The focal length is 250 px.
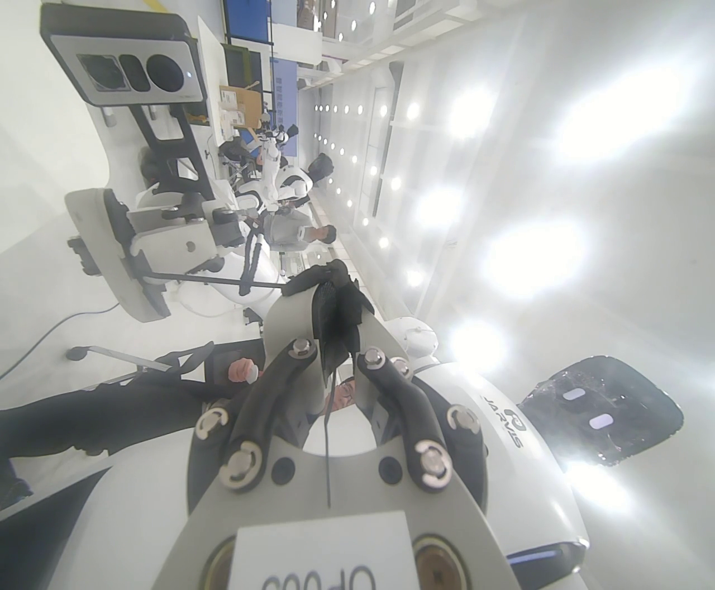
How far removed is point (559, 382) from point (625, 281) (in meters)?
2.946

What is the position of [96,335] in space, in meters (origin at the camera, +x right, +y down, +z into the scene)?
(-1.289, 0.222, 1.300)

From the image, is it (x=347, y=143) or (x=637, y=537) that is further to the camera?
(x=347, y=143)

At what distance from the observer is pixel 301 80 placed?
234.10 inches

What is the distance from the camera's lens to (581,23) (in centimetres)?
257.0

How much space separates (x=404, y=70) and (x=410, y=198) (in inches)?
97.89

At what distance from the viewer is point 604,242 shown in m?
2.504

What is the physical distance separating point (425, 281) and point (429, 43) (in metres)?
4.214

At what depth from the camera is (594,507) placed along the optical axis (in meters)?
2.354

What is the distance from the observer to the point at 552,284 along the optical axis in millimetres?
2981

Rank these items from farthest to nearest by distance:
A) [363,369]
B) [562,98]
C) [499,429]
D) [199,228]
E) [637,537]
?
[562,98] > [637,537] > [499,429] > [199,228] > [363,369]

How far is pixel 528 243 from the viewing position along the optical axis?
3196 mm

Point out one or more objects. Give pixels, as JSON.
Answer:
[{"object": "zip tie", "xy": [327, 447]}]

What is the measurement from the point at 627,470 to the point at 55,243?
421.8 centimetres

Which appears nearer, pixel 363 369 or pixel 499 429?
pixel 363 369

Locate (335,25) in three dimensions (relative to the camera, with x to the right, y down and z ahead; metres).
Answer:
(-0.176, -5.862, 5.462)

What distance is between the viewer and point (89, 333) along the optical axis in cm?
124.6

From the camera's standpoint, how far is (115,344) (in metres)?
1.428
